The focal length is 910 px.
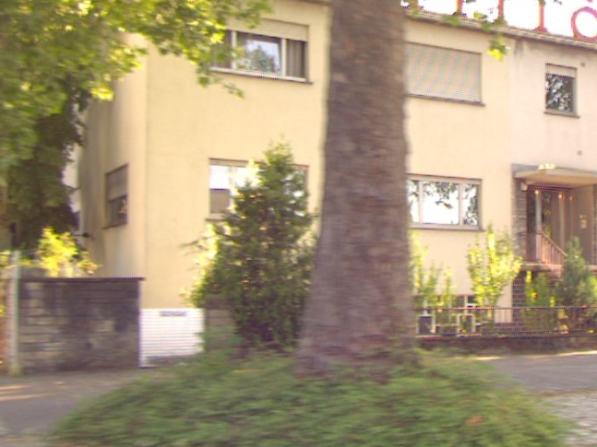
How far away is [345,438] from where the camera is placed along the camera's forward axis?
6.77 metres

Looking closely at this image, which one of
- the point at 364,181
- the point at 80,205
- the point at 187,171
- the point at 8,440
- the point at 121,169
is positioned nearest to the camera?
the point at 364,181

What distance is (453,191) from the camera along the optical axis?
2357 cm

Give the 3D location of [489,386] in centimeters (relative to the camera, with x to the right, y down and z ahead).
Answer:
(173, 142, 806)

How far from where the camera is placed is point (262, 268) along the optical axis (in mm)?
15959

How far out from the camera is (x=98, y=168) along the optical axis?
23721mm

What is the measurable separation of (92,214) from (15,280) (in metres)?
9.82

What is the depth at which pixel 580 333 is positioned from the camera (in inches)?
731

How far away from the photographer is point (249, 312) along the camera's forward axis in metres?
15.6

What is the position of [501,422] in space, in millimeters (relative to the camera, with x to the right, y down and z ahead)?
(1589, 1501, 6938)

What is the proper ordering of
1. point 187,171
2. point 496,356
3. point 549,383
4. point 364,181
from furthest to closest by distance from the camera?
point 187,171
point 496,356
point 549,383
point 364,181

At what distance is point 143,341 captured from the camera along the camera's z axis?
14982 millimetres

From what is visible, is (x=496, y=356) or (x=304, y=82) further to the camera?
(x=304, y=82)

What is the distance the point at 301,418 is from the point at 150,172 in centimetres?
1339

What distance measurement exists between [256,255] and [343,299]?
7.94 meters

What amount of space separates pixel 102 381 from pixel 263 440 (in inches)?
288

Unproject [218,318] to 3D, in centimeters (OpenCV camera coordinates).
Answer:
(-132, 153, 1538)

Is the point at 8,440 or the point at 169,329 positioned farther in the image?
the point at 169,329

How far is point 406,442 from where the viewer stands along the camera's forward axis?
261 inches

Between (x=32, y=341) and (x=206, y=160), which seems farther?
(x=206, y=160)

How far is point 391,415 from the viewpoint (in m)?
7.14

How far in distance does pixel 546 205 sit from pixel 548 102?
320 centimetres

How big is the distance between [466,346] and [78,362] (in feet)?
23.9
